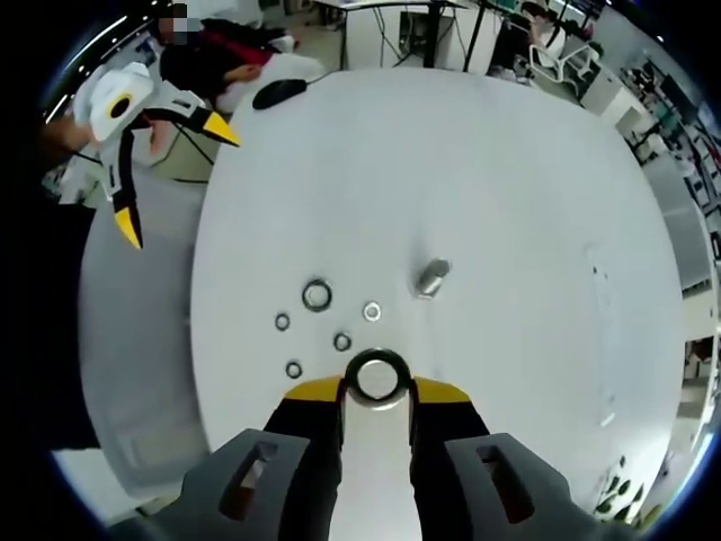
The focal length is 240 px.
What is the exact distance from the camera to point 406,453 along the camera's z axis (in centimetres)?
20.3

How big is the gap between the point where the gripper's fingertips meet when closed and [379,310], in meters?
0.122

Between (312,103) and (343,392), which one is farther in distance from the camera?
(312,103)

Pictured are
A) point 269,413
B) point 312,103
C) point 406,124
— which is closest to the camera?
point 269,413

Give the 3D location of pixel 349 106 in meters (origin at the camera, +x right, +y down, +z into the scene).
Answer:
(-0.033, -0.283, 0.328)

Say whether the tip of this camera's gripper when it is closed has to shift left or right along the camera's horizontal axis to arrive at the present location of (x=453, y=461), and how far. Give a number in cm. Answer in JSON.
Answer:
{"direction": "right", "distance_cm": 1.9}

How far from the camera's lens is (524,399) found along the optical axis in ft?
0.690

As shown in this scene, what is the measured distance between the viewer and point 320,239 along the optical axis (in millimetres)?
267

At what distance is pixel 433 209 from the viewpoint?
272 mm

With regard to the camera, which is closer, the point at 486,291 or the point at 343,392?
the point at 343,392

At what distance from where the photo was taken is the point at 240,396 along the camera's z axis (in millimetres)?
223

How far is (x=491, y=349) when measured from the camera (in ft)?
0.750

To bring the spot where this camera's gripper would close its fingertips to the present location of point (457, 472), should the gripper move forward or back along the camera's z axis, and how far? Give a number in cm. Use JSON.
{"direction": "back", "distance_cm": 8.3}

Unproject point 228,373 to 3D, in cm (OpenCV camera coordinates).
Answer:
(-16.6, 11.5, 23.0)

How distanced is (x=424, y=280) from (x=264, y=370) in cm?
19.4

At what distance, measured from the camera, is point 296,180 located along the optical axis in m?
0.290

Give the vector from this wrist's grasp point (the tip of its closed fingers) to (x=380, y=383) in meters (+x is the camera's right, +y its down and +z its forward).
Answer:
(0.007, 0.048, 0.099)

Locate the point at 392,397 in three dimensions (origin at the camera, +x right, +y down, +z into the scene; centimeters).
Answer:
(1.2, 6.4, 11.4)

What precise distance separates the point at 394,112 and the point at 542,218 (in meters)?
0.279

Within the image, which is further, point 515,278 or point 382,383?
point 515,278

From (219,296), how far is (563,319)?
0.439 meters

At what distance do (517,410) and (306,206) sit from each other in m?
0.355

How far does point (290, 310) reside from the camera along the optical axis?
247mm

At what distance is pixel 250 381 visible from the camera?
227mm

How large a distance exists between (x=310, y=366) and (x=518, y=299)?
0.806ft

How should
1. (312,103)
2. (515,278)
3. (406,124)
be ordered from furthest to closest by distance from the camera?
(312,103)
(406,124)
(515,278)

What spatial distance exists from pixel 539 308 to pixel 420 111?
0.345 m
